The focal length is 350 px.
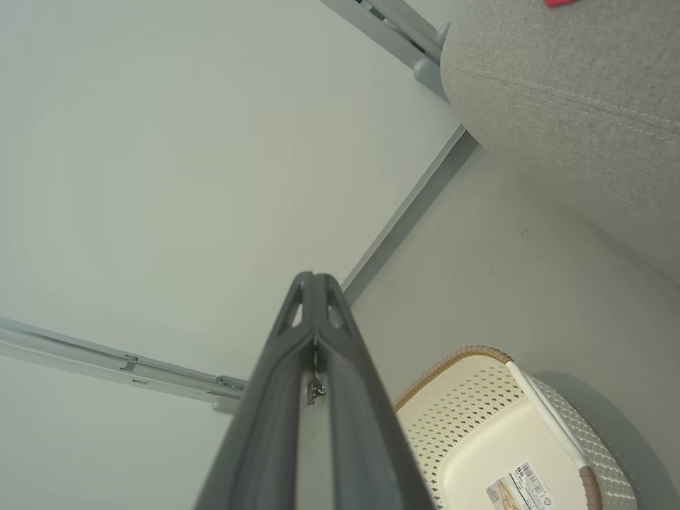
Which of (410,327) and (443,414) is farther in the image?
(410,327)

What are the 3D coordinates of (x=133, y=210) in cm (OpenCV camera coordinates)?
(-42.6, -9.3, 67.6)

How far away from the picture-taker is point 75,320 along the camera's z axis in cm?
71.7

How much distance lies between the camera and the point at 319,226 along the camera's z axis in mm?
809

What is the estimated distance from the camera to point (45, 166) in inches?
22.73

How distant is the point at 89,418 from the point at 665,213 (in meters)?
0.921

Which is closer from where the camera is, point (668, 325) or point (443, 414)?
point (668, 325)

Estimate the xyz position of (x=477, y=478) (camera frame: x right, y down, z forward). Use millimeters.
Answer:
(190, 311, 497)

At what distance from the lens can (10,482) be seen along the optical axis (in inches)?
22.74

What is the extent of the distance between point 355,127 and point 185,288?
52.3 cm

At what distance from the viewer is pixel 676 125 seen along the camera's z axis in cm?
18.7

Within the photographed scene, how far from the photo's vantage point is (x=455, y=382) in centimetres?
46.9

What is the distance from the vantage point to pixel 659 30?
188 millimetres

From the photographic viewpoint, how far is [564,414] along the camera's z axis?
355 mm

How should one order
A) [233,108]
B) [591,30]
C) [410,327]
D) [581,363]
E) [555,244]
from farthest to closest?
1. [410,327]
2. [233,108]
3. [555,244]
4. [581,363]
5. [591,30]

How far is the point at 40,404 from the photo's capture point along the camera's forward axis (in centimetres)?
62.8

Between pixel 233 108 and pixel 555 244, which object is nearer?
pixel 555 244

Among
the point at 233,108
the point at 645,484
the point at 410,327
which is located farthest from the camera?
the point at 410,327

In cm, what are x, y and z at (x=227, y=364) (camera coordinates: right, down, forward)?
(-31.9, 31.3, 96.5)

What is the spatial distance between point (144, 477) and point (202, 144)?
67.9cm

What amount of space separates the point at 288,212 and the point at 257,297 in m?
0.253

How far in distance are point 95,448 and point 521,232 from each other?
89.9 centimetres

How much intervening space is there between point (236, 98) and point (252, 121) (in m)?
0.050
